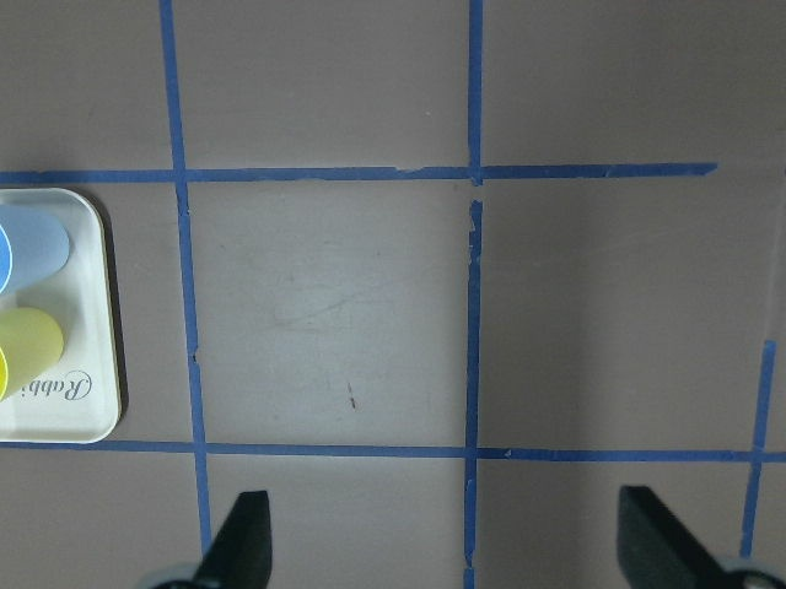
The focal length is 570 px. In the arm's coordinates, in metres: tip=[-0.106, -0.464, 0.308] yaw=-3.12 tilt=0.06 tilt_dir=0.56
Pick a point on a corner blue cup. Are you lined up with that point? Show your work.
Corner blue cup: at (33, 238)
Spot straight below the gripper: (433, 311)
Gap right in the image ≈ -0.298 m
Gap up in the image ≈ 0.068 m
Image right, in the arm's axes = (cos(yaw), sin(yaw)) = (cos(-3.12), sin(-3.12)) = (-1.000, -0.022)
Image up, in the arm's axes = (-sin(yaw), cos(yaw)) = (0.022, -1.000)
Move = gap right · image right + gap up · image up = -0.298 · (-1.000, -0.022) + 0.068 · (0.022, -1.000) = (0.299, -0.061) m
Goal = tip + move = (-0.106, -0.464) + (0.299, -0.061) = (0.193, -0.525) m
Distance to move = √(0.299² + (-0.061)²) = 0.305 m
Lined up (within 0.02 m)? 0.305 ≥ 0.02, so no
